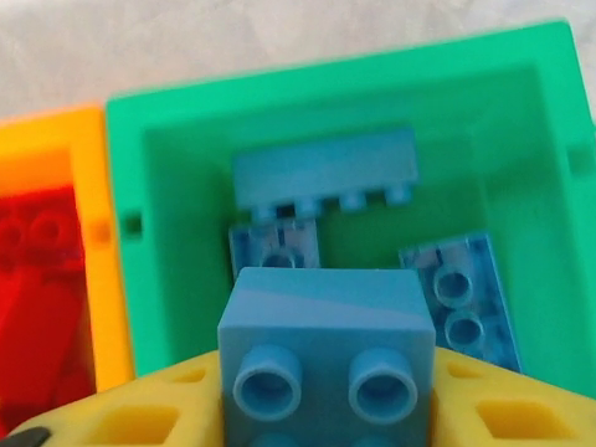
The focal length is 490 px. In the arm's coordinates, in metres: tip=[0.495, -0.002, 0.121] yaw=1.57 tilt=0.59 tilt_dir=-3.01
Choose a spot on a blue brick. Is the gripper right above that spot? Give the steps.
Blue brick: pixel (328, 349)
Going straight down, the gripper lands at: (326, 374)
Offset right in the picture ≈ 0.002 m
Offset up in the picture ≈ 0.009 m
Picture right, in the arm's axes = (cos(yaw), sin(yaw)) = (cos(1.57), sin(1.57)) = (0.001, 1.000)
Picture up, in the arm's axes = (-sin(yaw), cos(yaw)) = (-1.000, 0.001)
Move = offset right × picture right + offset up × picture up = 0.002 × (0.001, 1.000) + 0.009 × (-1.000, 0.001) = (-0.009, 0.002) m
New position = tip + move = (0.495, -0.002) + (-0.009, 0.002) = (0.486, 0.000) m
Distance to move = √((-0.009)² + 0.002²) = 0.009 m
Lined up (within 0.02 m)? 0.009 < 0.02, so yes
